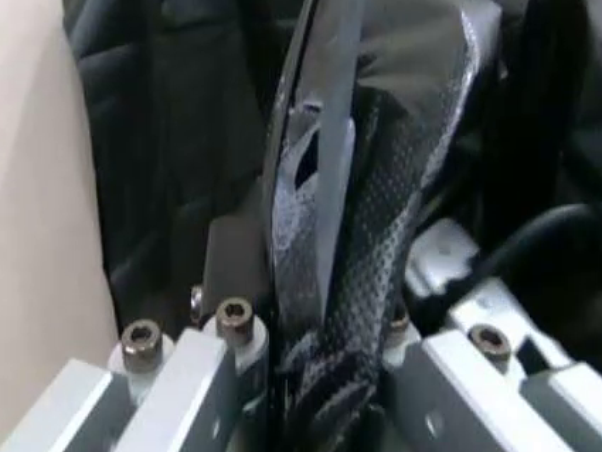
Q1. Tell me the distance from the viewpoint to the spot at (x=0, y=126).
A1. Depth: 33.4 cm.

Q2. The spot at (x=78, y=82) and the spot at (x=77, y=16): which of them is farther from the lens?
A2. That's the spot at (x=78, y=82).

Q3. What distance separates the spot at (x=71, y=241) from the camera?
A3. Somewhere near 38.3 cm.

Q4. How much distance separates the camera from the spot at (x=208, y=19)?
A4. I'd estimate 40.6 cm.

